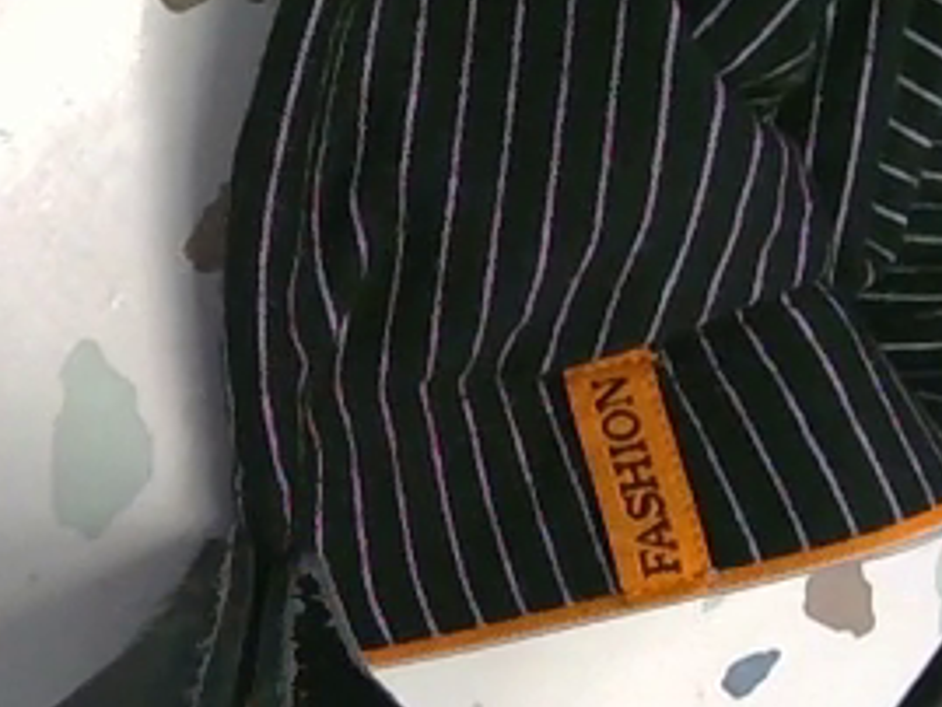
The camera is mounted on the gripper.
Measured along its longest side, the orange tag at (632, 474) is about 2.7 cm.
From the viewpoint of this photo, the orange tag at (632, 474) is 15.3 cm away.
